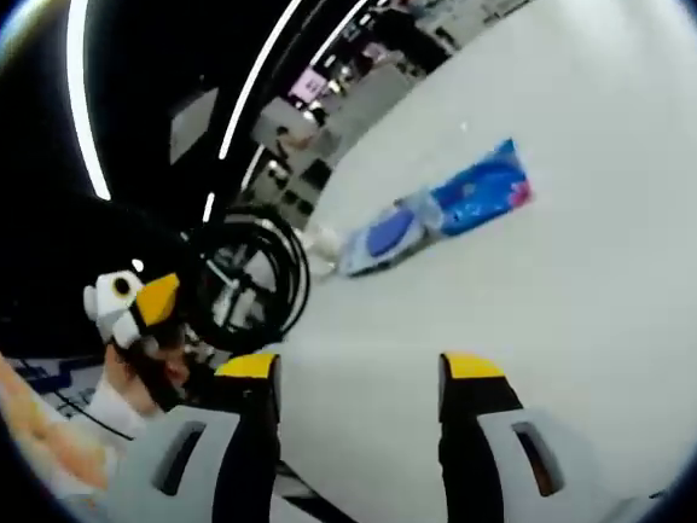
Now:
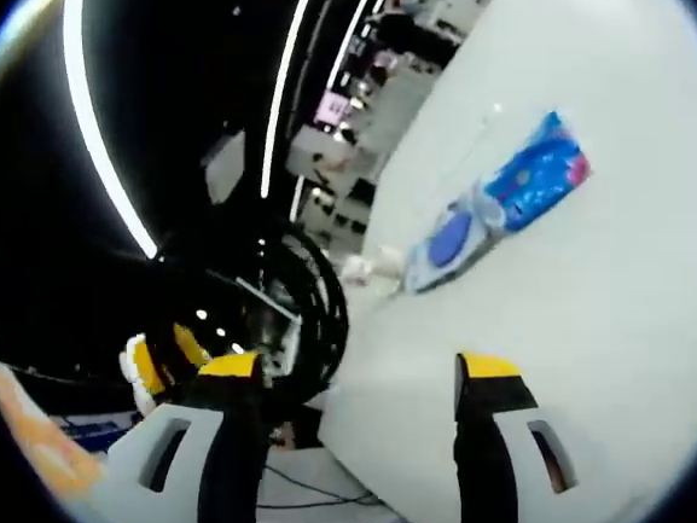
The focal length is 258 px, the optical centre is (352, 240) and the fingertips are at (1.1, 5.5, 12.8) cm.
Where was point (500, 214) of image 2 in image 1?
[439, 218]
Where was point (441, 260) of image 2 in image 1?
[376, 250]
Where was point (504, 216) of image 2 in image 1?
[442, 221]
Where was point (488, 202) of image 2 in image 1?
[431, 205]
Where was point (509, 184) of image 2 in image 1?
[453, 193]
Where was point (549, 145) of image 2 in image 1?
[498, 167]
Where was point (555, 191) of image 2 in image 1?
[494, 208]
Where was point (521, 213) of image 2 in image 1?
[458, 221]
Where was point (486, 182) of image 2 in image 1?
[433, 187]
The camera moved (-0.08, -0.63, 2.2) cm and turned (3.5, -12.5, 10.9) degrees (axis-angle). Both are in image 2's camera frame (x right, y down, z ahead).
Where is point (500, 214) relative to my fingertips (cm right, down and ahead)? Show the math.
In image 1: (439, 218)
Lens distortion: too large to triangulate
Depth ≈ 25.4 cm
Right of the camera ≈ 16.7 cm
Down from the camera ≈ -2.9 cm
Offset = (right, down, depth) - fingertips = (16.7, -2.9, 25.4) - (1.1, 5.5, 12.8) = (15.6, -8.4, 12.6) cm
Between the fingers? no
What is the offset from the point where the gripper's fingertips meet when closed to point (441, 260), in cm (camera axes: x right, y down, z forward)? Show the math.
In image 1: (376, 250)
Lens distortion: small
Without the rotation = (376, 250) rotated by (-3.5, 12.5, -10.9) degrees = (438, 256)
Disparity in y = 256 - 260 = -4 px, too small to triangulate
Depth ≈ 36.4 cm
Right of the camera ≈ 13.2 cm
Down from the camera ≈ 2.9 cm
Offset = (right, down, depth) - fingertips = (13.2, 2.9, 36.4) - (1.1, 5.5, 12.8) = (12.1, -2.6, 23.6) cm
Between the fingers? no
